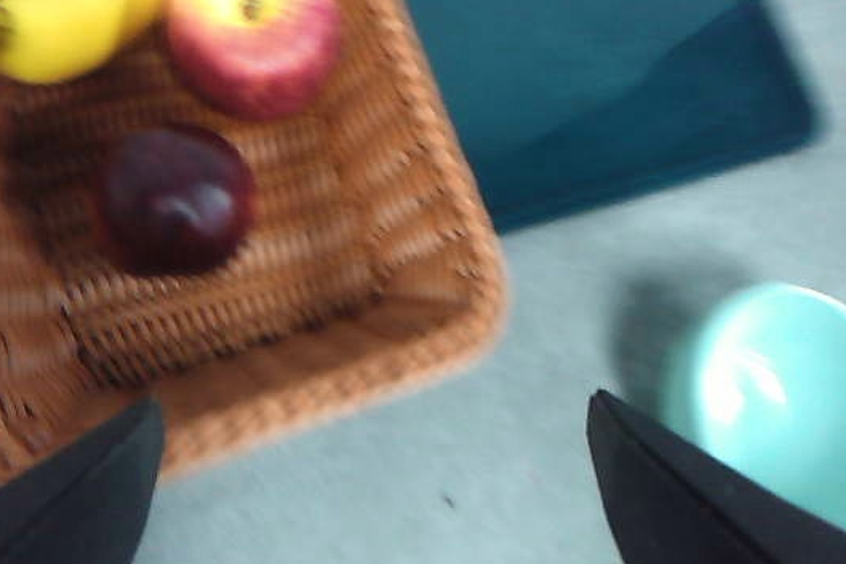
Question: Tell me the along-axis distance from the gripper's tips to the banana. Report lengths in meters. Digits only.
Answer: 0.167

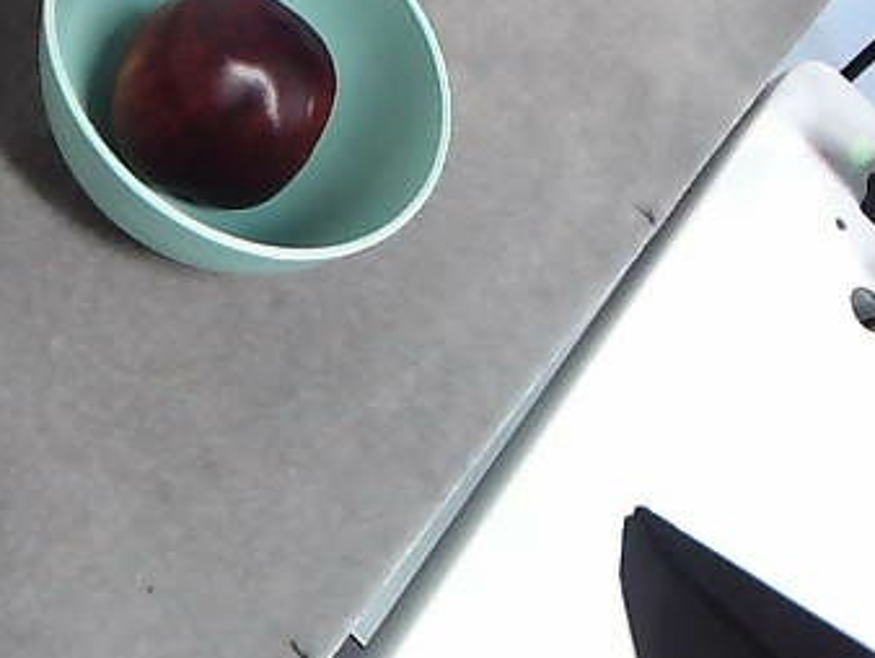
Question: Tell me the along-axis distance from the gripper's tips to the apple. Report lengths in meters. Digits only.
Answer: 0.206

